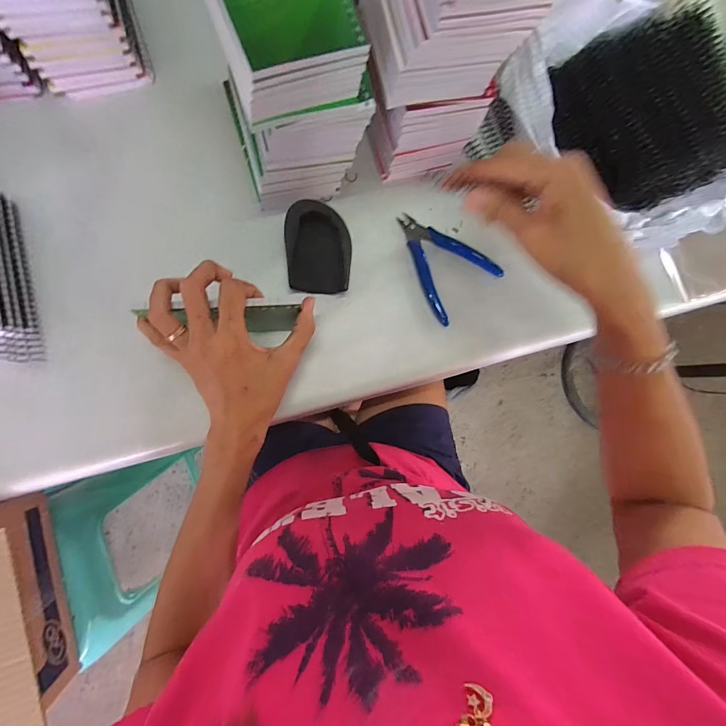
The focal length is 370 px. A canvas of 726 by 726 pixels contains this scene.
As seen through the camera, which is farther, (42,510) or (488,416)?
(488,416)

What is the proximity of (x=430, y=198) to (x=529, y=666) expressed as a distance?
15.54 inches

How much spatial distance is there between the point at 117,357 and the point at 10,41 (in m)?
0.273

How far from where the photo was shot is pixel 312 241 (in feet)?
1.172

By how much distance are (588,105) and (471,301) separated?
0.233 m

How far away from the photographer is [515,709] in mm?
157

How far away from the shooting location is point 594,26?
1.233 ft

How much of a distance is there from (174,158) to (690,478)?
1.800 feet

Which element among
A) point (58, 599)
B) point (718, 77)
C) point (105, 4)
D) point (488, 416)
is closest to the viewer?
point (105, 4)

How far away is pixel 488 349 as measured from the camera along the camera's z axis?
15.79 inches

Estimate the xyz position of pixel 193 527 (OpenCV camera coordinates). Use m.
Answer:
(-0.148, 0.143, 0.315)

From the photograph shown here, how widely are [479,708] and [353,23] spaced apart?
37.9cm

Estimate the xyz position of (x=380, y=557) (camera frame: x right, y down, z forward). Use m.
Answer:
(0.011, 0.127, 0.239)

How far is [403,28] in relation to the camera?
253 mm

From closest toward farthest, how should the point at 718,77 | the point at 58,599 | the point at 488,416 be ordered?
the point at 718,77
the point at 58,599
the point at 488,416

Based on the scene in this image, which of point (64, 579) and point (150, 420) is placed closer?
point (150, 420)

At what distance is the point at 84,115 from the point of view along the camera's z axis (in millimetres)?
360

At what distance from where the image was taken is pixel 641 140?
0.376 m

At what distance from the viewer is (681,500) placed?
30.2 cm

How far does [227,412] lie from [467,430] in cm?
101.9

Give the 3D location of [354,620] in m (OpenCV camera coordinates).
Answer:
(-0.005, 0.144, 0.204)

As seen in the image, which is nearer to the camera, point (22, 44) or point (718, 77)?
point (22, 44)

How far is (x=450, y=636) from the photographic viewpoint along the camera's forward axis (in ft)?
0.620
